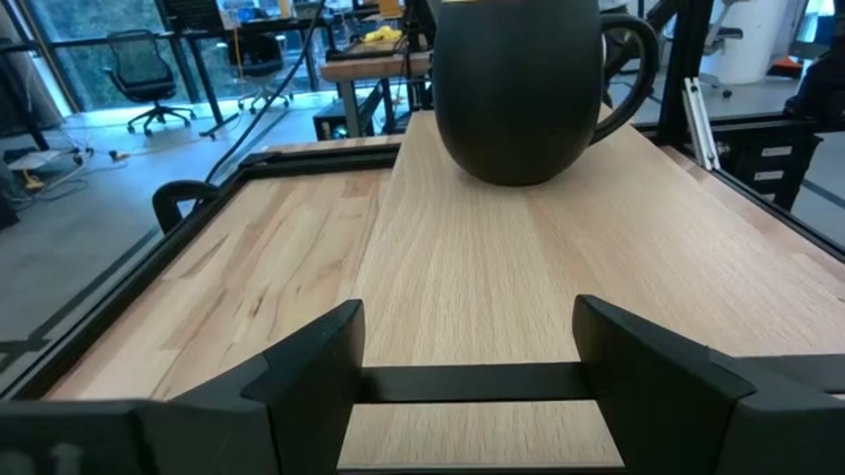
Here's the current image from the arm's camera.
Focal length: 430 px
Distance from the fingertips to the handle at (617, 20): nine inches.
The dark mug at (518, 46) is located seven inches from the end effector's fingertips.
